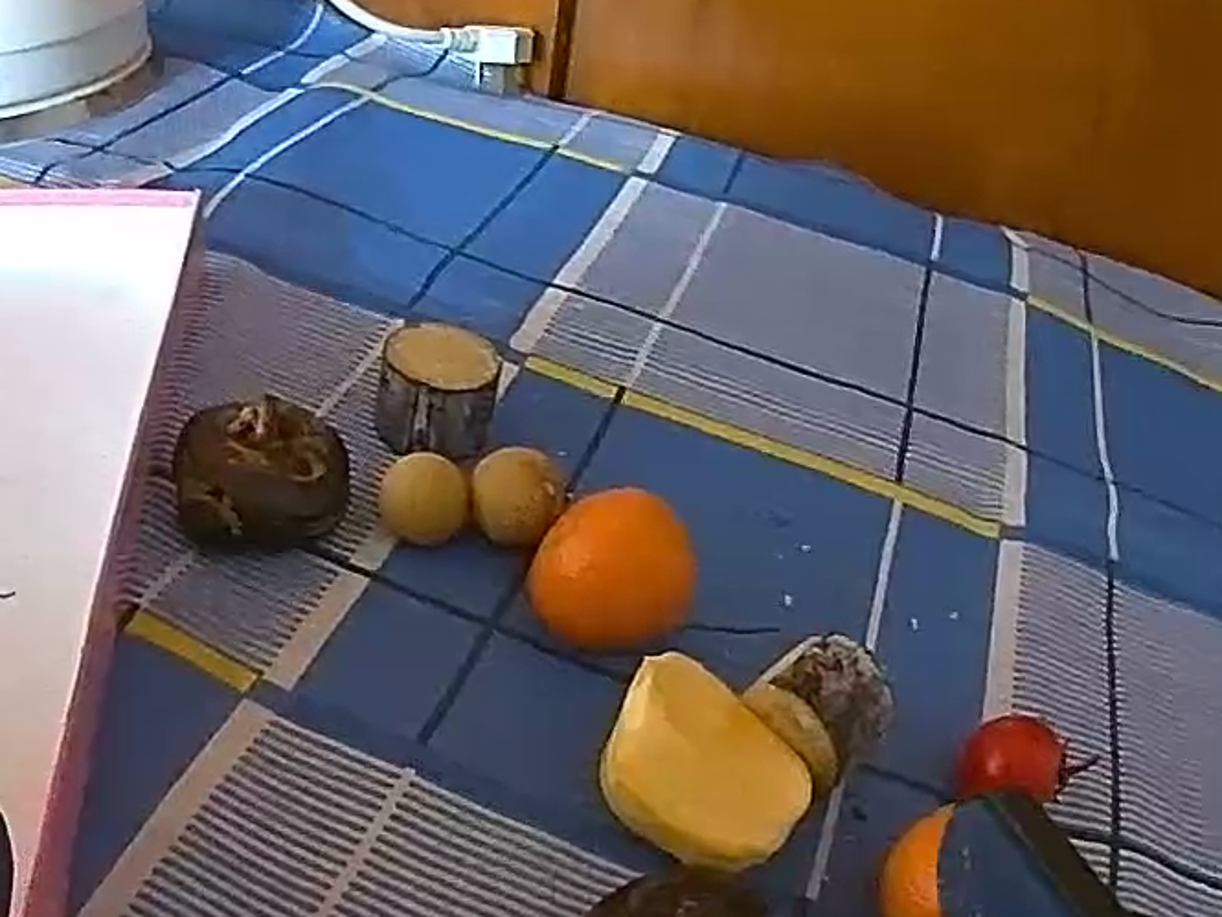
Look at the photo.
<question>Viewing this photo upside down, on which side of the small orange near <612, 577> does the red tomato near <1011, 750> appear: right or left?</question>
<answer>Left.</answer>
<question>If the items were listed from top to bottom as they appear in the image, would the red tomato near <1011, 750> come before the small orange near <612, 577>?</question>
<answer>No.</answer>
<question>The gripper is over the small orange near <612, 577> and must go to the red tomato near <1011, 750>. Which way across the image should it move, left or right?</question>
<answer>Right.</answer>
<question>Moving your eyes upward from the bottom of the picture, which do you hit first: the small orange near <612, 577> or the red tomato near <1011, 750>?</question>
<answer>The red tomato.</answer>
